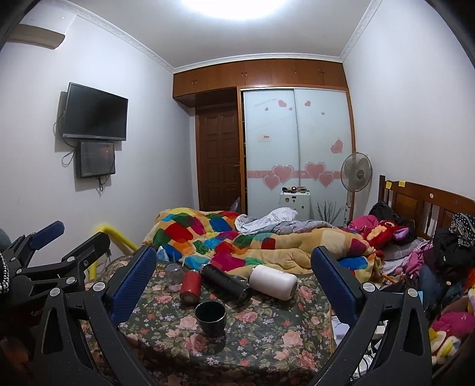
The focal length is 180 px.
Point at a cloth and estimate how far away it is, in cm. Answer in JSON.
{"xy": [248, 225], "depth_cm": 126.3}
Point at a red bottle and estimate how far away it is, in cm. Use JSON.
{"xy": [190, 291], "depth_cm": 46.0}
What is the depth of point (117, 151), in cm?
146.1
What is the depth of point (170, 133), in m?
2.420
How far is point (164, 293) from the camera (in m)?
0.516
